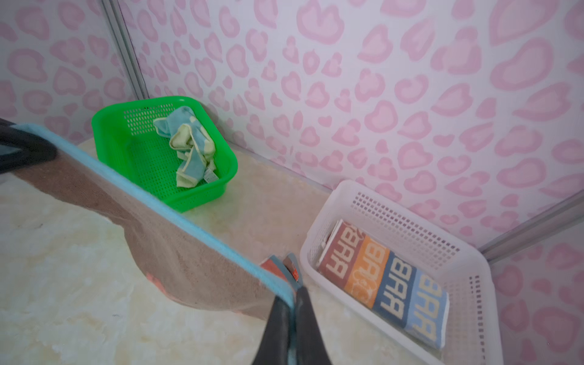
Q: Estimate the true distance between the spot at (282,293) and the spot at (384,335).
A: ~449 mm
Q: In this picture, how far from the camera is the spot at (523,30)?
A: ~314 mm
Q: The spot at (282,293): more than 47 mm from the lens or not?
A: yes
